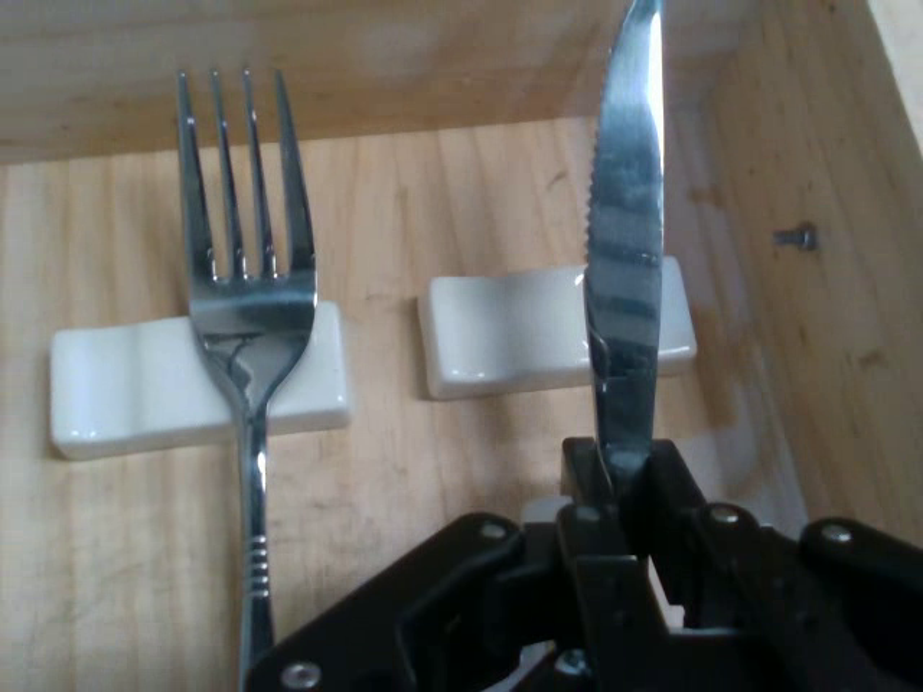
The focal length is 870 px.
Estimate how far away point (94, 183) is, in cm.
26.3
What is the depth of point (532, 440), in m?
0.250
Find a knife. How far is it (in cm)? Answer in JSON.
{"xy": [626, 188], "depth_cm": 16.6}
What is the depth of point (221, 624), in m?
0.225
